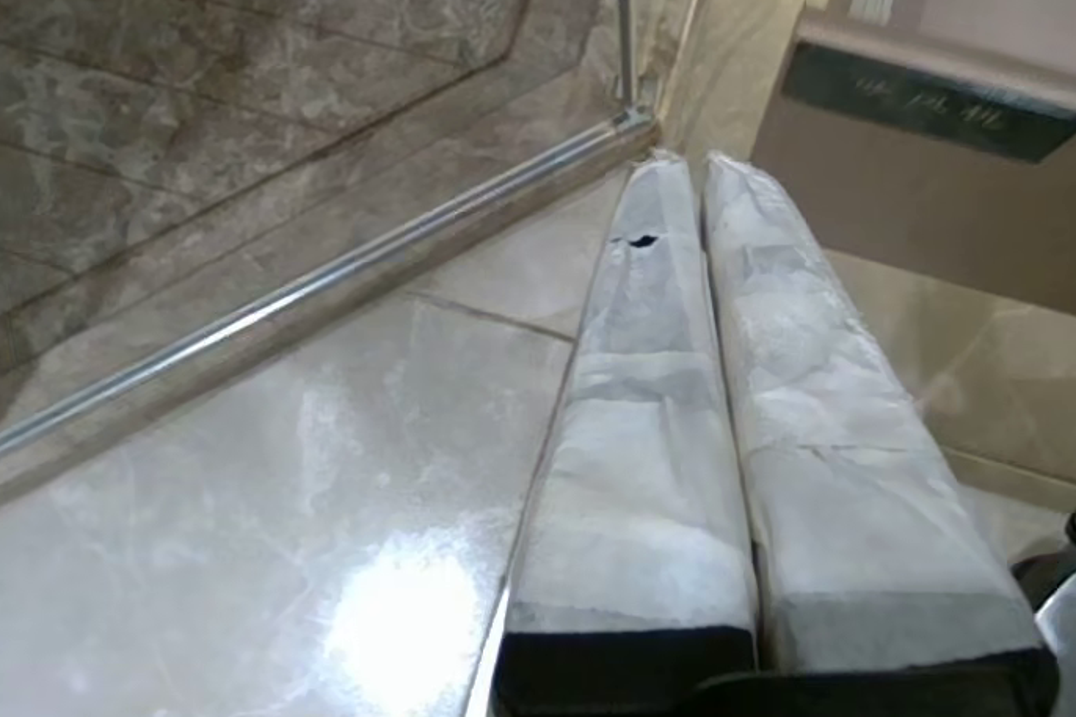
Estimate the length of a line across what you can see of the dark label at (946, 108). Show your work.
Actual span ~ 9.3 cm
Edge pixels: (788, 66), (1067, 140)
Apparent span = sqrt((1067 - 788)**2 + (140 - 66)**2) = 289 px
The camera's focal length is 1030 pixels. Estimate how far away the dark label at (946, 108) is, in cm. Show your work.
Depth = focal length * actual span / apparent span = 1030 * 9.3 / 289 = 33.1 cm
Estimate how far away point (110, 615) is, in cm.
68.7
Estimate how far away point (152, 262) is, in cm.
72.9
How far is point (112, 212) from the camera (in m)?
0.736
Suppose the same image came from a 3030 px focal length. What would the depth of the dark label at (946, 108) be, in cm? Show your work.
Depth = focal length * actual span / apparent span = 3030 * 9.3 / 289 = 97.5 cm
